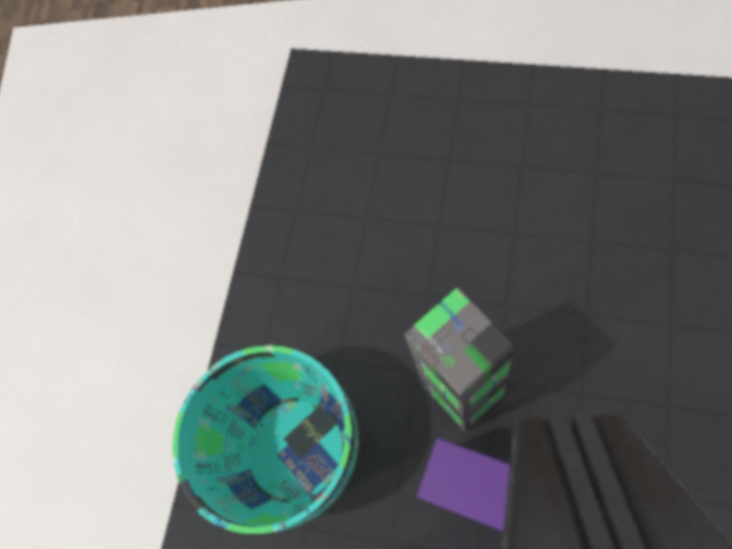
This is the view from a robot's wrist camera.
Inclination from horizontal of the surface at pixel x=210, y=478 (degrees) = 81
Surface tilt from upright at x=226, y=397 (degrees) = 9
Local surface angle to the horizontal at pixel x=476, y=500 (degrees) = 0
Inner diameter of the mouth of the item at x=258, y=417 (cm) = 7.7
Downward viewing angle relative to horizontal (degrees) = 68
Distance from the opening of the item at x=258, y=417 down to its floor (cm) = 6.2
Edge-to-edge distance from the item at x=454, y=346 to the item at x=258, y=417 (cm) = 3.6
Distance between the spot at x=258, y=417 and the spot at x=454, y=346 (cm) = 15.4
